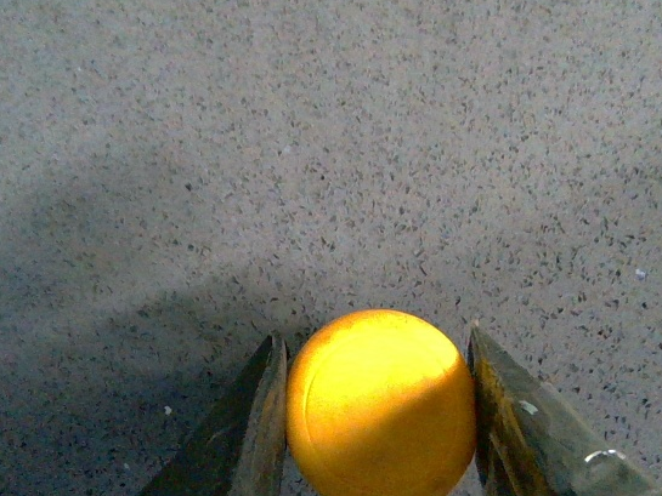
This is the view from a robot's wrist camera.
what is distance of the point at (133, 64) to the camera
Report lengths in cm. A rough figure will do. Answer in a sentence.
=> Along the camera's viewing axis, the point at (133, 64) is 23 cm out.
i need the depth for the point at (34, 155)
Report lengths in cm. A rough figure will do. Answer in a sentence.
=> From the viewpoint of this photo, the point at (34, 155) is 21 cm away.
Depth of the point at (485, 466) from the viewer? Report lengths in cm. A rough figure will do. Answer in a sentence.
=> Looking through the camera, the point at (485, 466) is about 9 cm away.
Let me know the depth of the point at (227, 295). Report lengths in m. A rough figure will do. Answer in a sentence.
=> The depth of the point at (227, 295) is 0.18 m.
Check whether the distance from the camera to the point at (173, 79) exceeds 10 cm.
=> Yes
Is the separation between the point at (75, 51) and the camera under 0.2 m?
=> No
